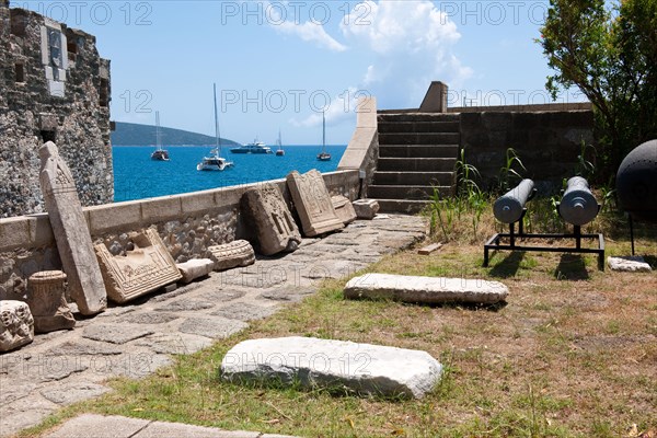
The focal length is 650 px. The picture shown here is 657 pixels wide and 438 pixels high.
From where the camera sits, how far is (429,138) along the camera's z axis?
1252 cm

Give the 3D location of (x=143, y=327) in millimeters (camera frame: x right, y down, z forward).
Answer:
(-1388, 820, 4926)

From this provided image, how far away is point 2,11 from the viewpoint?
40.6ft

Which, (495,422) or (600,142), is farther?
(600,142)

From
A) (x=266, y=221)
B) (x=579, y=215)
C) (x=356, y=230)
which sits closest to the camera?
(x=579, y=215)

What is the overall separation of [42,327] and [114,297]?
32.0 inches

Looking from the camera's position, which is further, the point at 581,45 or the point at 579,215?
the point at 581,45

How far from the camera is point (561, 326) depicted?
4.76 metres

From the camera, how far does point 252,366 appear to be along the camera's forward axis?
3699 millimetres

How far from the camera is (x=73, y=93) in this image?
49.5 ft

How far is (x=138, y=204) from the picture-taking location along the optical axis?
6305 mm

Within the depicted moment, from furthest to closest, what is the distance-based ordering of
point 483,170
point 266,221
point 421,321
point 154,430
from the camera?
1. point 483,170
2. point 266,221
3. point 421,321
4. point 154,430

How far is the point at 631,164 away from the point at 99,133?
12.9 metres

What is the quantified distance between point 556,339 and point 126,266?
364 cm

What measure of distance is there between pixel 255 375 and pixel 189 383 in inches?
15.1

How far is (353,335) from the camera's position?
15.1 feet

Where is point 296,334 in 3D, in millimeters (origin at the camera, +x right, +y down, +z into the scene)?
(-230, 822, 4656)

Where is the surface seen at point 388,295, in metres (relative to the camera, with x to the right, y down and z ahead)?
(0.51, 0.65, 5.55)

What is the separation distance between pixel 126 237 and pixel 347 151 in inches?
256

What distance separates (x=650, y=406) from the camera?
3322 millimetres

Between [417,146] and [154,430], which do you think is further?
[417,146]

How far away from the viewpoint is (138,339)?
4.63 metres

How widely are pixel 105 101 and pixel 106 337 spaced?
1323 cm
